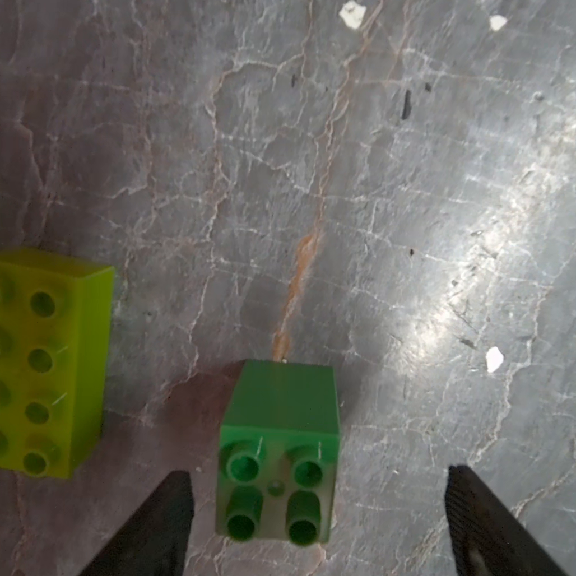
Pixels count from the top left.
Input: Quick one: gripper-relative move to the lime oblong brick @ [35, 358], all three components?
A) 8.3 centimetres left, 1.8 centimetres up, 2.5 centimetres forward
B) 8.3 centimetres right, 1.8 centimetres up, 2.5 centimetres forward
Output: A
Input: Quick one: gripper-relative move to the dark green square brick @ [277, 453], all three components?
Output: 1.1 centimetres left, 0.5 centimetres up, 0.5 centimetres forward
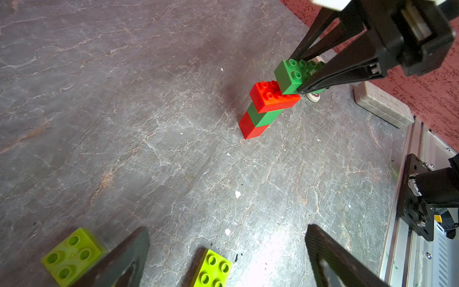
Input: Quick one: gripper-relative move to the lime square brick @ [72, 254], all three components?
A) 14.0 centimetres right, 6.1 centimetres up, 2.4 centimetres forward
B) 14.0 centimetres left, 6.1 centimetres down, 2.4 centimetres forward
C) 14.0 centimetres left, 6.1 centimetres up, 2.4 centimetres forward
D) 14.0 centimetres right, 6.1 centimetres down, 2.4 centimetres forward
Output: B
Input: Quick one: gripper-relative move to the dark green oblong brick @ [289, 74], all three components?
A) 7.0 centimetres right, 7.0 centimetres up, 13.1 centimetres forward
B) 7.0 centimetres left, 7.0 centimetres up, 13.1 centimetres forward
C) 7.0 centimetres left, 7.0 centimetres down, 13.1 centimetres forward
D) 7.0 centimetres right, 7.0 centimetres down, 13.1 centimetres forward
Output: A
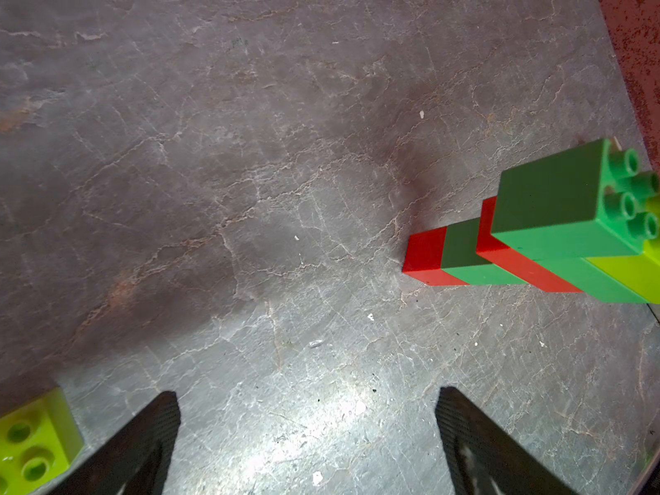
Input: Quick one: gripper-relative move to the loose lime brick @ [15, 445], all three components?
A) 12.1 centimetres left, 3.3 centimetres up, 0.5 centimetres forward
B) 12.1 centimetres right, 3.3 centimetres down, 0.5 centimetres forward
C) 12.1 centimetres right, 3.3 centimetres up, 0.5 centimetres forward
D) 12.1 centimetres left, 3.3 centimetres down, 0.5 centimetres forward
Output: D
